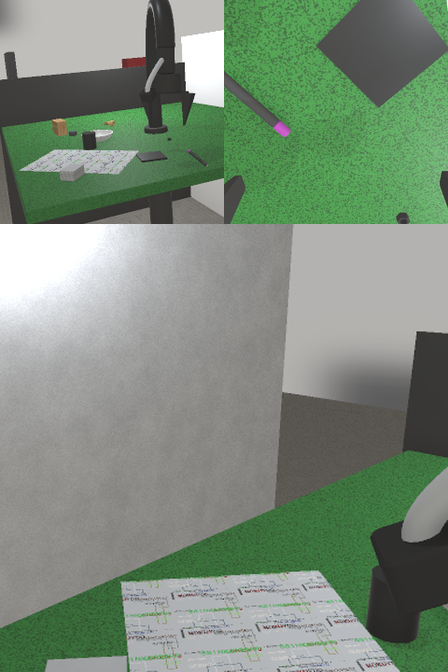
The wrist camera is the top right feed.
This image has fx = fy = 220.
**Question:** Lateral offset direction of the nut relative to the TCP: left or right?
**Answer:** right

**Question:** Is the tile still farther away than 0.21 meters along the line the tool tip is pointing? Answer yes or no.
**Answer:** no

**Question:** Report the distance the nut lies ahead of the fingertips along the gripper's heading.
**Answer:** 0.073 meters

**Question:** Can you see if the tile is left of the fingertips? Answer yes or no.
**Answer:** no

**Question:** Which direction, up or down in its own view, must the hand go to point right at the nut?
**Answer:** down

